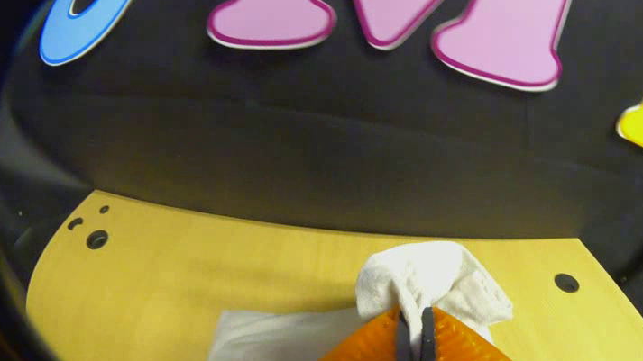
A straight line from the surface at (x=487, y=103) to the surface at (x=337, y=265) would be 32.7 cm long.
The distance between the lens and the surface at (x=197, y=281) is 38.3 cm.
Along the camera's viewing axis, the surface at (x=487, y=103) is 24.2 cm out.
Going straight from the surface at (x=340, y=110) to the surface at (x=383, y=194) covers 14.2 cm.
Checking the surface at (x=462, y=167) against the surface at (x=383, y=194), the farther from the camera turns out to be the surface at (x=383, y=194).
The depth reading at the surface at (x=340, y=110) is 27.6 cm.
